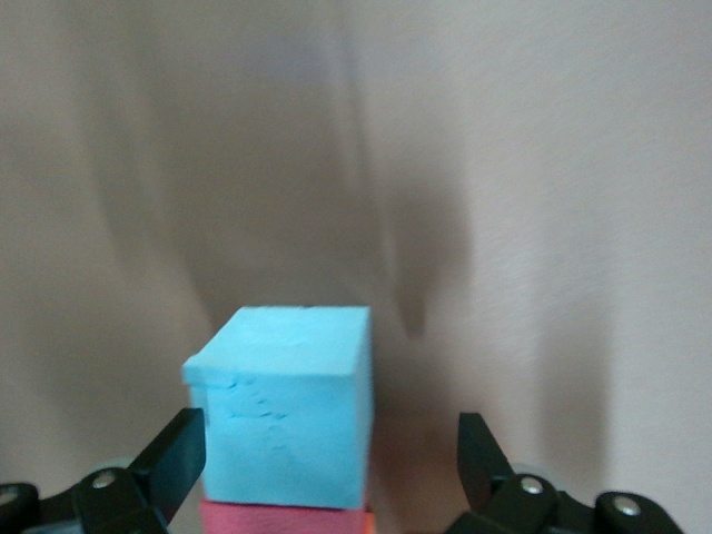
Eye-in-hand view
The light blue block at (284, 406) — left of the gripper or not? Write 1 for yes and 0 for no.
1
